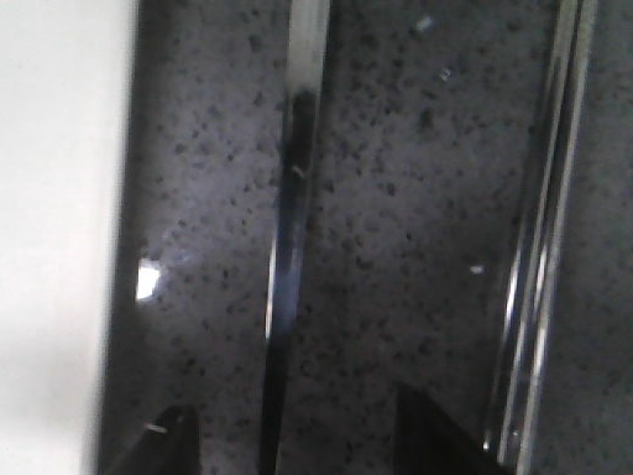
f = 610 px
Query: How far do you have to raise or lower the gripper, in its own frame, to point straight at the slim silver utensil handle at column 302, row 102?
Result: 6.1 centimeters up
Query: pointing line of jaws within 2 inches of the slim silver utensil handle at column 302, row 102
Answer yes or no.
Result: No
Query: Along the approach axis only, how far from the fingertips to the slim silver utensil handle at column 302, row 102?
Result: 4.1 centimeters
